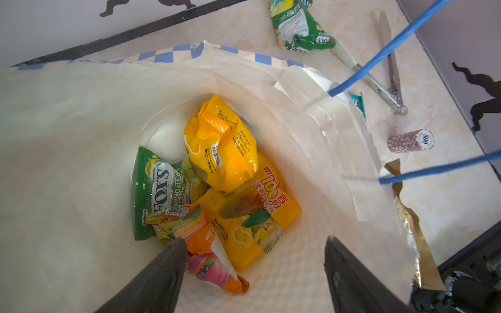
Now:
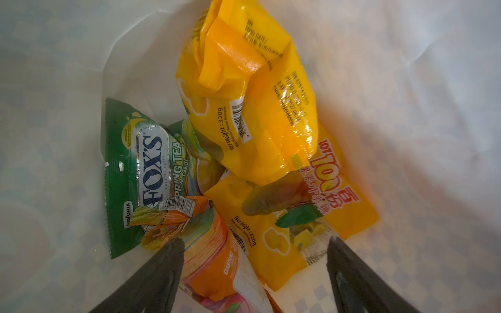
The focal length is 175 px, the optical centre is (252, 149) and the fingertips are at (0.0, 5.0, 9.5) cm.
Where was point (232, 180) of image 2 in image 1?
[213, 193]
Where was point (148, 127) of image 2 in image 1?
[161, 164]
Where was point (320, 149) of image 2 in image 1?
[265, 171]
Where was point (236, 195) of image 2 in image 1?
[215, 204]
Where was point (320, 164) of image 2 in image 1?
[266, 182]
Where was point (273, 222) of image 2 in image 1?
[240, 224]
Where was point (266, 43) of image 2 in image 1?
[228, 119]
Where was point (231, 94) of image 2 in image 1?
[211, 141]
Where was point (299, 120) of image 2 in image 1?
[246, 153]
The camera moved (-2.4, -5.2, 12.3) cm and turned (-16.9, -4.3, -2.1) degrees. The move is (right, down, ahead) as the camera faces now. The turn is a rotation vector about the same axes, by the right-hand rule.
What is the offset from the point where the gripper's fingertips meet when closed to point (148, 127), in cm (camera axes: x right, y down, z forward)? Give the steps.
Same point in image 1: (161, 164)
Lens distortion: small
Without the rotation = (161, 164) rotated by (16.9, 4.3, 2.1) degrees = (176, 109)
Disparity in x = 176 - 148 = 28 px
Pixels from centre = 176 - 252 = -76 px
Depth = (focal length * move right - pixels from centre * move ahead) / disparity = (175 * (-2.4) - (-76) * 12.3) / 28 = (-420 - (-934.8)) / 28 = 514.8 / 28 = 18.4 cm
Right of the camera = (x - centre x) * depth / focal length = (148 - 252) * 18.4 / 175 = -10.9 cm
Down from the camera = (y - centre y) * depth / focal length = (127 - 149) * 18.4 / 175 = -2.3 cm
Offset = (right, down, depth) - fingertips = (-10.9, -2.3, 18.4) - (0.0, 5.0, 9.5) = (-10.9, -7.3, 8.9) cm
Between the fingers? no
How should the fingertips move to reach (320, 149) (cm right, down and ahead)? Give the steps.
Same point in image 1: (265, 171)
Lens distortion: small
Without the rotation = (265, 171) rotated by (16.9, 4.3, 2.1) degrees = (279, 120)
Disparity in x = 279 - 320 = -41 px
Pixels from centre = 279 - 252 = 27 px
Depth = (focal length * move right - pixels from centre * move ahead) / disparity = (175 * (-2.4) - 27 * 12.3) / (-41) = (-420 - 332.1) / (-41) = -752.1 / (-41) = 18.3 cm
Right of the camera = (x - centre x) * depth / focal length = (320 - 252) * 18.3 / 175 = 7.1 cm
Down from the camera = (y - centre y) * depth / focal length = (149 - 149) * 18.3 / 175 = 0.0 cm
Offset = (right, down, depth) - fingertips = (7.1, 0.0, 18.3) - (0.0, 5.0, 9.5) = (7.1, -5.0, 8.8) cm
Between the fingers? no
